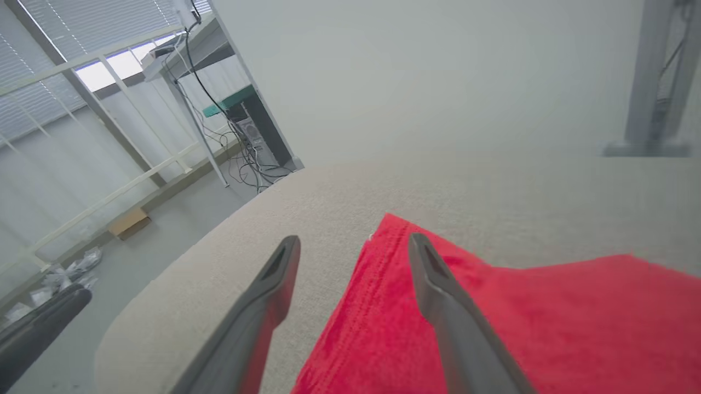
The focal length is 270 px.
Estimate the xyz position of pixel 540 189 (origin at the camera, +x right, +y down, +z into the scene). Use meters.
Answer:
(0.197, -0.029, 0.278)

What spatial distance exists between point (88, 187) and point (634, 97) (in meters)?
2.850

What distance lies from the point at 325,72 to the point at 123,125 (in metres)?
2.127

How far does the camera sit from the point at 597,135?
460 millimetres

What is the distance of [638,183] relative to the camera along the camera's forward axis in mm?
234

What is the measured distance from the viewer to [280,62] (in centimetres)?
78.6

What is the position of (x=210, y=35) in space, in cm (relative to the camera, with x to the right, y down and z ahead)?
(-57.8, -74.6, 109.2)

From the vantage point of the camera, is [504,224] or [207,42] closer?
[504,224]

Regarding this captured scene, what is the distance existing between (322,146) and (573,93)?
664 millimetres

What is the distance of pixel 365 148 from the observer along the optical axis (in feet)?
2.649

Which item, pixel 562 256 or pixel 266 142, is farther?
pixel 266 142

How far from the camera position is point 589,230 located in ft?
0.692

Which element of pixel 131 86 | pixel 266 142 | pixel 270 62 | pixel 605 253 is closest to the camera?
pixel 605 253

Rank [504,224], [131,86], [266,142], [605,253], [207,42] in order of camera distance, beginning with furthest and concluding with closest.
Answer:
[131,86] > [266,142] > [207,42] > [504,224] > [605,253]

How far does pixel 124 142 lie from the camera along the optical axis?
203.4 cm

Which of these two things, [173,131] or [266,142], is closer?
[266,142]

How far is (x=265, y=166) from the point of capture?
167.0 cm

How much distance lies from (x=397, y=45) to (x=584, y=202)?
50.8 cm

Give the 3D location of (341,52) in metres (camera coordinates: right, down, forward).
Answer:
(-0.024, -0.406, 0.664)

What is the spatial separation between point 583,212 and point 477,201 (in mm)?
94

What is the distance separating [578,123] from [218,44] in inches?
50.36

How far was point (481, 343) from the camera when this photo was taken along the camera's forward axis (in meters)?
0.062

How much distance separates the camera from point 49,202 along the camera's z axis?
1.807 metres
